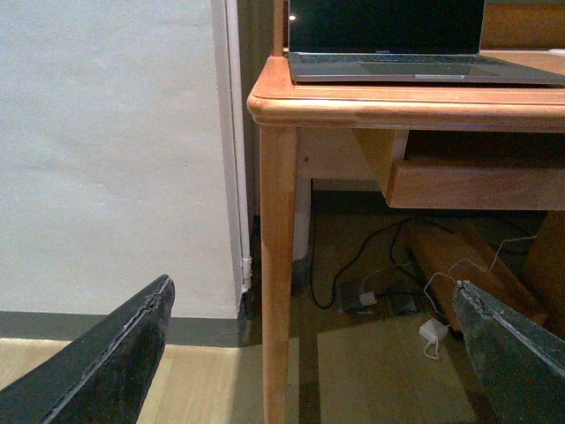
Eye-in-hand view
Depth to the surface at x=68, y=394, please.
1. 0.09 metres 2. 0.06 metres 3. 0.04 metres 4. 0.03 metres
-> 2.
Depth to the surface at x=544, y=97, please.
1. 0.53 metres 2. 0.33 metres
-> 2.
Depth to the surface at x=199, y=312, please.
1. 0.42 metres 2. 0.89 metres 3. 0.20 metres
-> 2.
